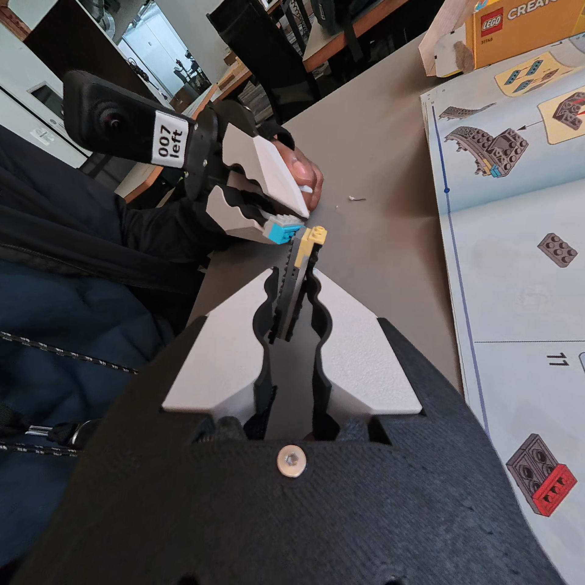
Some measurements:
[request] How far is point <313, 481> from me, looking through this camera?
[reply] 4.8 centimetres
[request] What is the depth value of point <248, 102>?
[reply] 433.9 centimetres
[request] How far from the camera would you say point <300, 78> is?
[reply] 111.9 centimetres
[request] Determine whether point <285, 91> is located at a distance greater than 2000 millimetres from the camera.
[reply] No
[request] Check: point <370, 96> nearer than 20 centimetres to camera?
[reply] No
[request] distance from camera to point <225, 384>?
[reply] 7.0 centimetres
